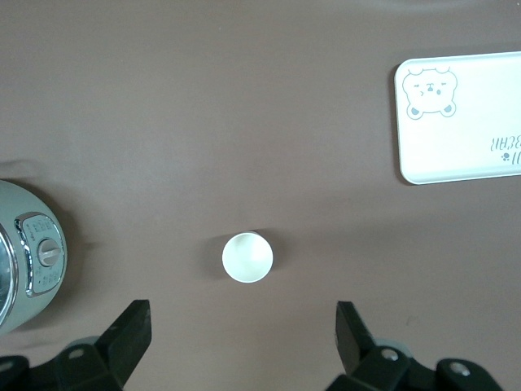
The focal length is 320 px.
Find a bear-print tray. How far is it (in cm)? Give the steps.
Position in the image: (458, 103)
Edges: (456, 56), (465, 179)
Apparent size = √((465 - 456)² + (179 - 56)²) = 123 px
True size ≈ 22.3 cm
Distance from the camera = focal length × true size / apparent size = 320 × 22.3 / 123 = 58.0 cm
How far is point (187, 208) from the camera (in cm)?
55.3
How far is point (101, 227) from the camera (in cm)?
54.6
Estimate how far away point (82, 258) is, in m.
0.55
